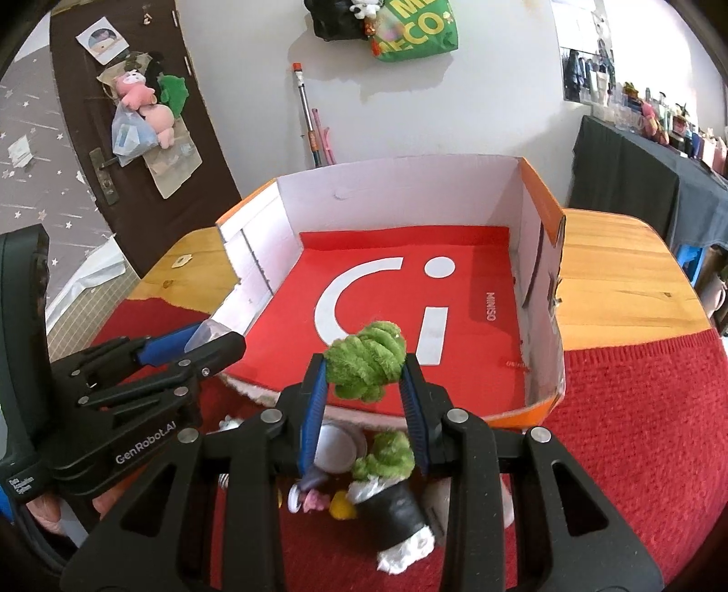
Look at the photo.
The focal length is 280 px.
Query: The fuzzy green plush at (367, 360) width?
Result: Close to 3.4 centimeters.
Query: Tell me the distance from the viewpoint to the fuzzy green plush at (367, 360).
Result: Maybe 11.0 centimeters.
